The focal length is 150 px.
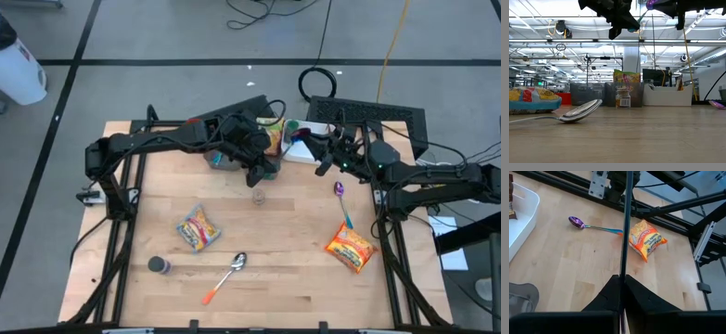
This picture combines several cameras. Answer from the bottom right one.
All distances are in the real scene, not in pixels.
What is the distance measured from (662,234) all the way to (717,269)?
6.736 ft

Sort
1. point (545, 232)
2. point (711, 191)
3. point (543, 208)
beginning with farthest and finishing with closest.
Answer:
point (711, 191) > point (543, 208) > point (545, 232)

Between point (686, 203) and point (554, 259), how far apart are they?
44.3 cm

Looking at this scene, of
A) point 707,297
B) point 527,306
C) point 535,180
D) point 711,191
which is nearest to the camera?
point 527,306

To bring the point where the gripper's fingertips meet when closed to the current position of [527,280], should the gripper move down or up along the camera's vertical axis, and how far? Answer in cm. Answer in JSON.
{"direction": "down", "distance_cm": 3.7}

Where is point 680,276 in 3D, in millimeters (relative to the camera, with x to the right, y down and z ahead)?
(205, 80, 496)

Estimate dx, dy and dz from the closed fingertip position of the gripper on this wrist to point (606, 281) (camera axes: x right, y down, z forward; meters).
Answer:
(-0.031, 0.052, 0.259)

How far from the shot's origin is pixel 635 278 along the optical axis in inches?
16.33

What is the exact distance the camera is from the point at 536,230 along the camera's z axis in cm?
35.1

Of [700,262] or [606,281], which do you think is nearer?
[606,281]

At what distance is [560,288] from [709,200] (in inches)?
19.91

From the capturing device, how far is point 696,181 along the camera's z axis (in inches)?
141.88

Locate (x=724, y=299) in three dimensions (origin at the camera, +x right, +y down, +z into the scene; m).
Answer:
(1.315, 0.588, 1.904)

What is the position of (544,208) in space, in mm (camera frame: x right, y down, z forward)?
(-203, -123, 394)

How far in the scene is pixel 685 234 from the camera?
623 millimetres

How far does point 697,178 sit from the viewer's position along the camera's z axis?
3703 millimetres

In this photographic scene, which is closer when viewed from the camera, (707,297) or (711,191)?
(707,297)

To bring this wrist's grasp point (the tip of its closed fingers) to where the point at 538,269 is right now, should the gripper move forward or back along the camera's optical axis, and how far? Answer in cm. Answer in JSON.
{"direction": "forward", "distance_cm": 20.1}

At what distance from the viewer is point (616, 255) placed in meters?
0.424

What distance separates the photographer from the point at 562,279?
32.4 centimetres

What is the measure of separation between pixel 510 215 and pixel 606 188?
12.27 inches

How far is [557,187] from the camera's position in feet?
1.467

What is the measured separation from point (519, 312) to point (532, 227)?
0.187m

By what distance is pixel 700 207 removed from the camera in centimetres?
312.9

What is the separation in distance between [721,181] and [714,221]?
15.840ft

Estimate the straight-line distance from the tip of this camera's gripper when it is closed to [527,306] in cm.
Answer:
24.9

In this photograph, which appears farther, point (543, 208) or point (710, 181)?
point (710, 181)
